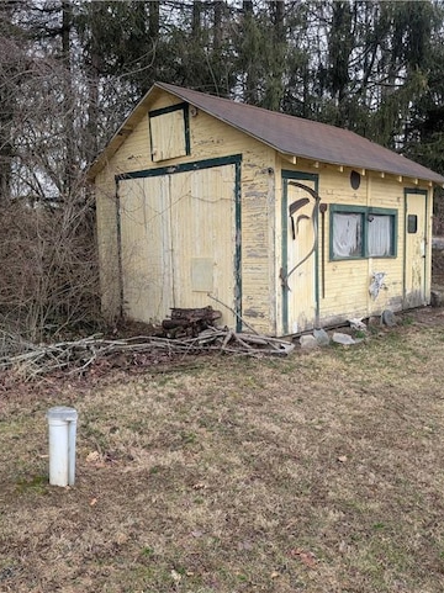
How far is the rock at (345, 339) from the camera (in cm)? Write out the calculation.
Edges: (331, 336), (355, 342)
True span ≈ 35.9 cm
Span in pixels = √((355 - 331)² + (342 - 336)²) = 25 px
Focal length ≈ 530 px
Distance from the camera = focal length · true span / span in pixels = 530 · 35.9 / 25 = 761.1 cm
